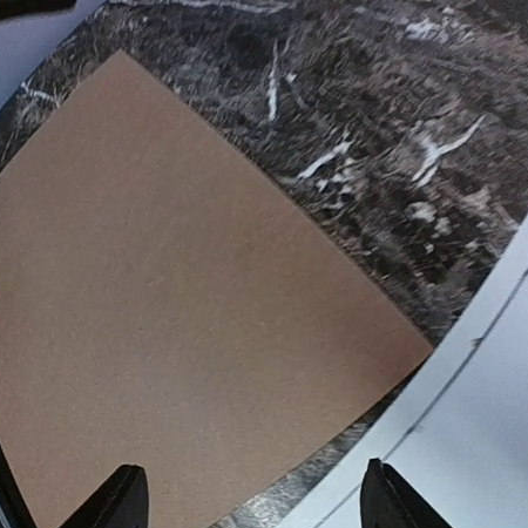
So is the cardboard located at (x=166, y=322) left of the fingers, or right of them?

left

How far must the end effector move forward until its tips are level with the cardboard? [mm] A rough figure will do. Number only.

152

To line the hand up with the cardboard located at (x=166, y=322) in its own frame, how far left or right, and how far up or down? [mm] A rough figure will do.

left: 56, down: 43

